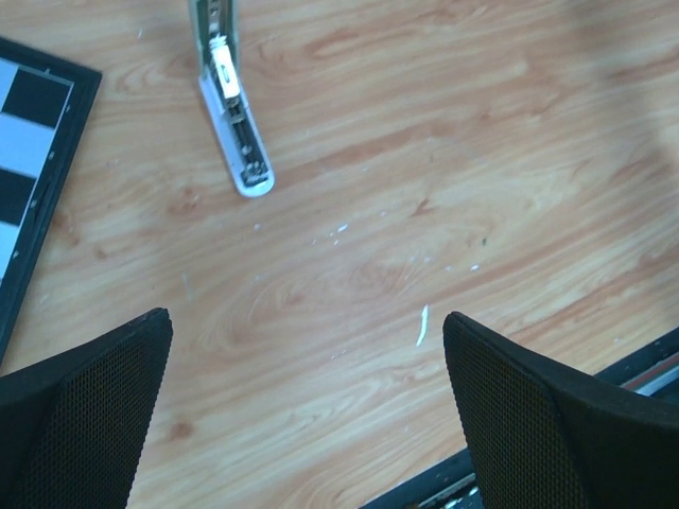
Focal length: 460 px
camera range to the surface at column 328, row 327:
14.4 in
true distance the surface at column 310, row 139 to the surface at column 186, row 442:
10.0 in
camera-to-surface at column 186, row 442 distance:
12.8 in
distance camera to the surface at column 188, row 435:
12.9 in
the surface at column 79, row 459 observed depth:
3.4 in
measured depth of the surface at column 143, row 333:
4.7 in
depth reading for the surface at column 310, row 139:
14.9 in
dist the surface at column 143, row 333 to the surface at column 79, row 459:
1.5 in
